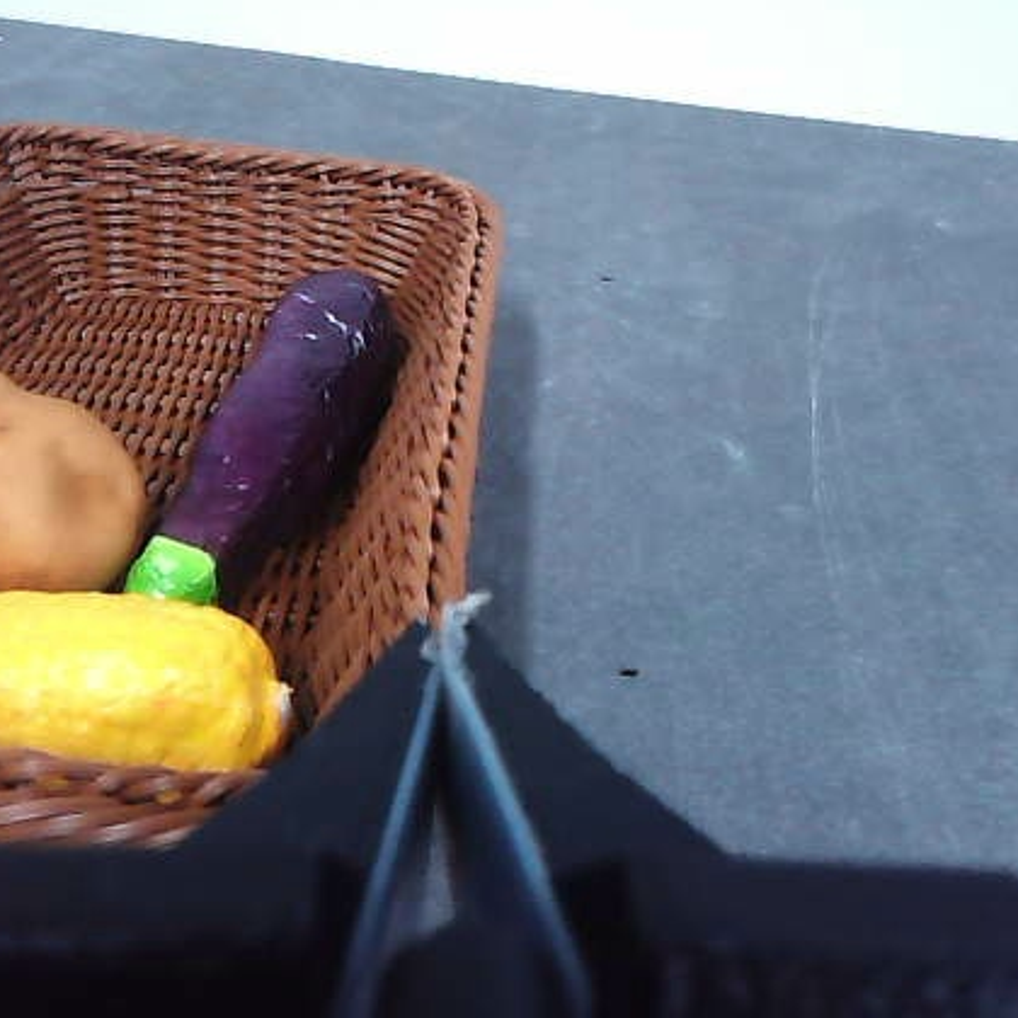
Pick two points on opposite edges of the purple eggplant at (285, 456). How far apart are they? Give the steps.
True size: about 4.0 cm
Opposite edges: (215, 415), (336, 486)
Size in pixels = sqrt((336 - 215)^2 + (486 - 415)^2) = 140 px
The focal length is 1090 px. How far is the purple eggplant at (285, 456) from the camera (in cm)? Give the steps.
Depth = focal length * true size / size in pixels = 1090 * 4.0 / 140 = 31.1 cm
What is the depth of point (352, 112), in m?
0.630
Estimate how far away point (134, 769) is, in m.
0.182
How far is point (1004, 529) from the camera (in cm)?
36.2
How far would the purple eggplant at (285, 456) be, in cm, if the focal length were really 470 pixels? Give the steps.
Depth = focal length * true size / size in pixels = 470 * 4.0 / 140 = 13.4 cm
